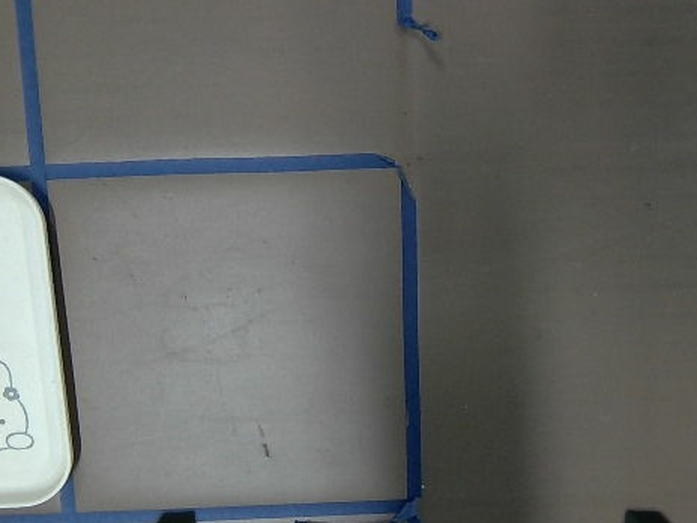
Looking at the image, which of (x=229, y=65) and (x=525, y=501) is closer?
(x=229, y=65)

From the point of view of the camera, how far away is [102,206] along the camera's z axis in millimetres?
462

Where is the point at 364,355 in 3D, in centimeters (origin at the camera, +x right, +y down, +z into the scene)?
(1.1, 6.4, 47.3)

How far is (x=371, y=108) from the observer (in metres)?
0.453

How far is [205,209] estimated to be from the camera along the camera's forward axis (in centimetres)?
46.2

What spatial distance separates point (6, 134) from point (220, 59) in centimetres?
14.7

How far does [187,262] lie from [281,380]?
102 mm

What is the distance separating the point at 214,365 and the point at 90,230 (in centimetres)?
12.1

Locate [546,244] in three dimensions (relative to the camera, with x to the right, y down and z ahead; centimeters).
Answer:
(13.2, -1.2, 46.4)

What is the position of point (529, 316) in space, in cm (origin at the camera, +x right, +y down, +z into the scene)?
(12.3, 3.7, 46.9)

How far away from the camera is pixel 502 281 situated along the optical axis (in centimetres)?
46.7

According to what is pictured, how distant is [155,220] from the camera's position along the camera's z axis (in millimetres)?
463

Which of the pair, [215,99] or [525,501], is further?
[525,501]

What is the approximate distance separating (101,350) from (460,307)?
9.62 inches

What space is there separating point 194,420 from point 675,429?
13.13 inches

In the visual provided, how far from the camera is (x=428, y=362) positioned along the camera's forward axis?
0.473 m

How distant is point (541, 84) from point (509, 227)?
94 mm

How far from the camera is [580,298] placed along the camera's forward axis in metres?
0.468

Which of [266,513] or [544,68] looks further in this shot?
[266,513]

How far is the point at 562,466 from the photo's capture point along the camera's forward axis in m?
0.482

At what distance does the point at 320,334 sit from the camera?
0.471m
